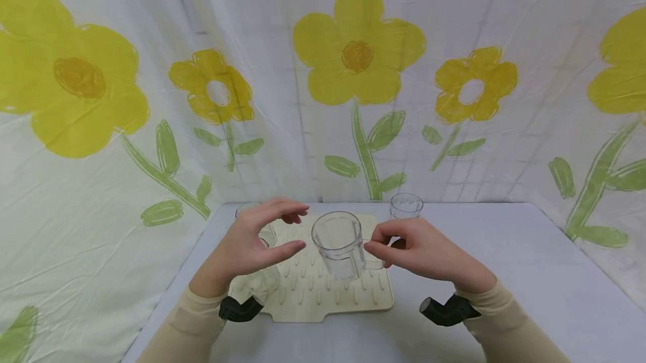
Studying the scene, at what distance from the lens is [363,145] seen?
655 millimetres

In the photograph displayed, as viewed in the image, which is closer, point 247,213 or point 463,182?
point 247,213

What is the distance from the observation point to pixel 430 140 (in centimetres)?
62.3

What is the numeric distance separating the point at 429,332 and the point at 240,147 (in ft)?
2.068

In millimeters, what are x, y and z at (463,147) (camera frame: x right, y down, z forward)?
(362, -101, 633)

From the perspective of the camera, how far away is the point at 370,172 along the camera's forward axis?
71.0 cm

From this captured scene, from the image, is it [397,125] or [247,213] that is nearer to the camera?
[247,213]

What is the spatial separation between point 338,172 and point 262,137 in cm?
23.9

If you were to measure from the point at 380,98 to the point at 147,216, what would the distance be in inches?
22.79

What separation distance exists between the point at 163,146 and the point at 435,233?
0.577 m

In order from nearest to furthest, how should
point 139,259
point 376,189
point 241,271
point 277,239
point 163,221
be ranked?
point 241,271 < point 139,259 < point 163,221 < point 277,239 < point 376,189

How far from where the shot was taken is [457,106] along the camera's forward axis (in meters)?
0.566

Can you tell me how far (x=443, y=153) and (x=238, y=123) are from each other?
548mm

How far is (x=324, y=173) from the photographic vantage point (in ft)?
2.350

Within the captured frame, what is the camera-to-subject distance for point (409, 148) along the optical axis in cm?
64.2

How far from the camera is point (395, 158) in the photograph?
2.183 ft

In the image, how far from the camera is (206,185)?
2.250ft

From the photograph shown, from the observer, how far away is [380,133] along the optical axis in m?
0.624

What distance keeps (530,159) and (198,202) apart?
0.913 metres

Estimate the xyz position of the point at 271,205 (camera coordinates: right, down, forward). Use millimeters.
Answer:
(-82, 39, 356)

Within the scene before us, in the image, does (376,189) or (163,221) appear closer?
(163,221)

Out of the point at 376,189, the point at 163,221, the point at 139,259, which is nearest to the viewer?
the point at 139,259

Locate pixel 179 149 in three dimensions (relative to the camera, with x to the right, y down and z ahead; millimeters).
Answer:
(-357, -87, 579)
